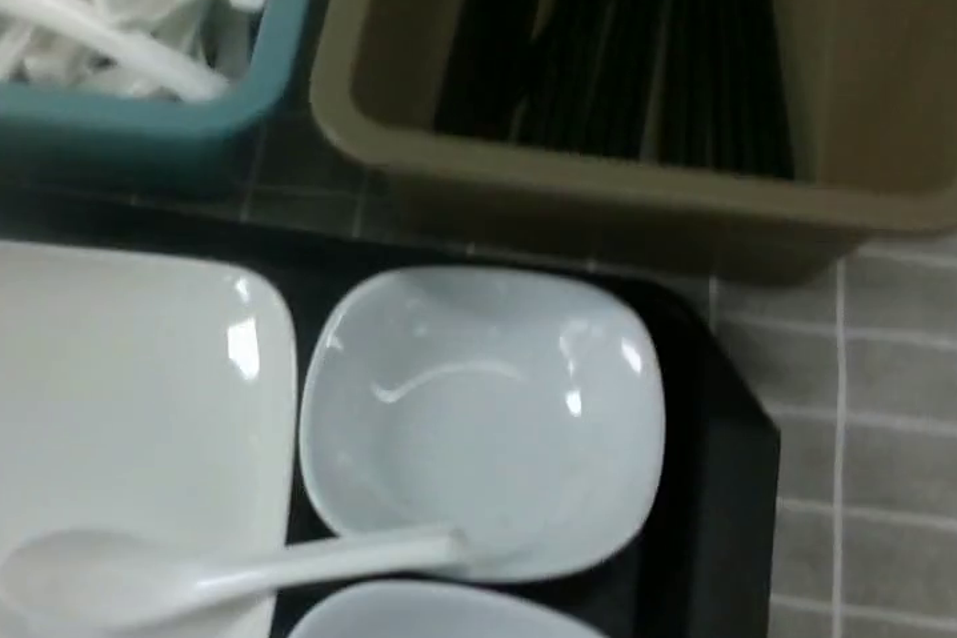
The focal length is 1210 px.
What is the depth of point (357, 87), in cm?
43.3
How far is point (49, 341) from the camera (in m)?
0.47
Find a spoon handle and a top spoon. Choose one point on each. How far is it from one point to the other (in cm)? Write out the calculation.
Spoon handle: at (413, 549), depth ~ 40.6 cm
Top spoon: at (81, 578), depth ~ 43.4 cm
Difference across the image ~ 11.8 cm
Depth difference = 43.4 - 40.6 = 2.8 cm
Distance = sqrt(difference across the image**2 + depth difference**2) = sqrt(11.8**2 + 2.8**2) = 12.1 cm
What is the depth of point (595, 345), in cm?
44.4
